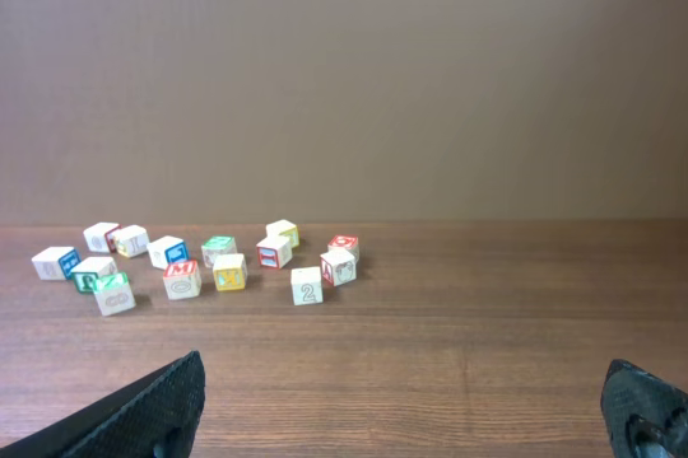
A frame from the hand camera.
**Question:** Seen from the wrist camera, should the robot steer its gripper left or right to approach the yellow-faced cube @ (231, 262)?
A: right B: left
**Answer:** B

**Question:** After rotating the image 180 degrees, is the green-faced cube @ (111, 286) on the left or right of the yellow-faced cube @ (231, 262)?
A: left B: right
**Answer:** B

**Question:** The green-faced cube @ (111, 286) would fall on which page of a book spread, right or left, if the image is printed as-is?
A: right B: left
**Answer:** B

